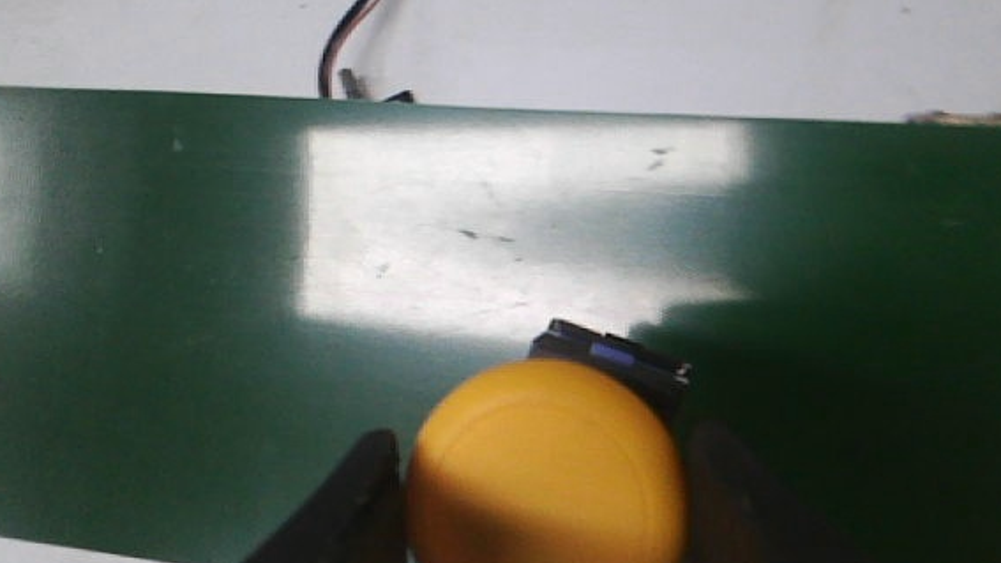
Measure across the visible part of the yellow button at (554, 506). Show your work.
True span ≈ 3.4 cm
Edge pixels: (408, 506), (684, 506)
Span in the image = 684 - 408 = 276 px
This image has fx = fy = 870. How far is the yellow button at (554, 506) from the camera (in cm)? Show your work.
Distance = focal length · true span / span in the image = 870 · 3.4 / 276 = 10.7 cm
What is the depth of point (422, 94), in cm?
33.8
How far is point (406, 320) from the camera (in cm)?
26.4
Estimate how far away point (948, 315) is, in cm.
23.2
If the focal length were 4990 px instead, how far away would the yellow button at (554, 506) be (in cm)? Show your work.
Distance = focal length · true span / span in the image = 4990 · 3.4 / 276 = 61.5 cm
